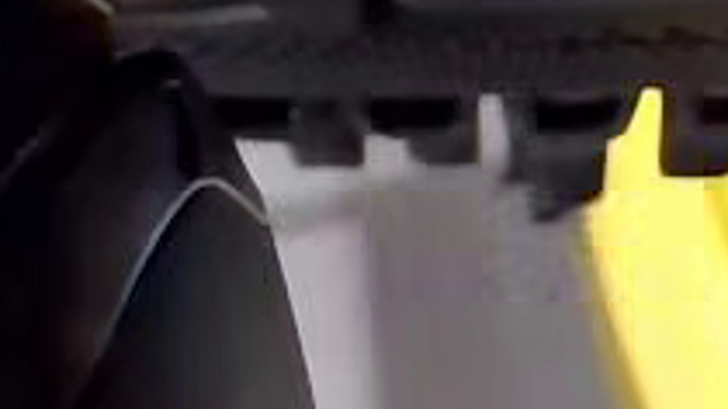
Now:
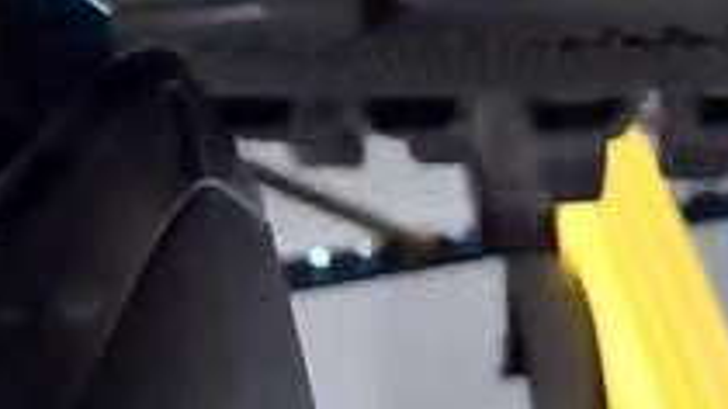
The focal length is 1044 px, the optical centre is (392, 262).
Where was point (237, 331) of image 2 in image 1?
on the gripper
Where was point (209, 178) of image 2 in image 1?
on the gripper
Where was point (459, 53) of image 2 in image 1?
on the gripper
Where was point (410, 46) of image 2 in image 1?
on the gripper
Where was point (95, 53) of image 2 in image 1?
on the gripper
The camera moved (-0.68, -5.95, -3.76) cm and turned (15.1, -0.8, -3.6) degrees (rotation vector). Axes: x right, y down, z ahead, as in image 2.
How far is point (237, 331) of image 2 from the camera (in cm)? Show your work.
In image 1: it moves with the camera, so can't triangulate
Depth by eye ≈ 7.8 cm
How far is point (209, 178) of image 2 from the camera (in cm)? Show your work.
In image 1: it moves with the camera, so can't triangulate
Depth by eye ≈ 7.6 cm
